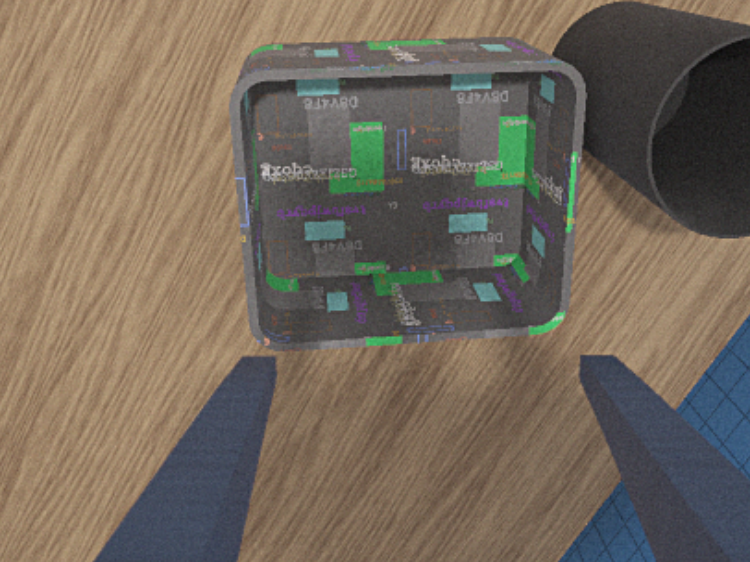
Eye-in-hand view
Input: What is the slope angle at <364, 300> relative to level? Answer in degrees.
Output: ~90 degrees
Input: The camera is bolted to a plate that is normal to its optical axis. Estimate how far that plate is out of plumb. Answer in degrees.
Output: ~65 degrees
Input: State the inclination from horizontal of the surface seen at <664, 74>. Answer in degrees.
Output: ~90 degrees
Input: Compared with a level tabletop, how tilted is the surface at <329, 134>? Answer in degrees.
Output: ~0 degrees
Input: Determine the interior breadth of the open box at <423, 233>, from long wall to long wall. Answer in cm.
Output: ~13.1 cm
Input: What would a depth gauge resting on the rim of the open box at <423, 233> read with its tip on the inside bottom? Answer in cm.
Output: ~7.8 cm
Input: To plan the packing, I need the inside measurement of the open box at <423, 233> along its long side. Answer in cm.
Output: ~15.3 cm
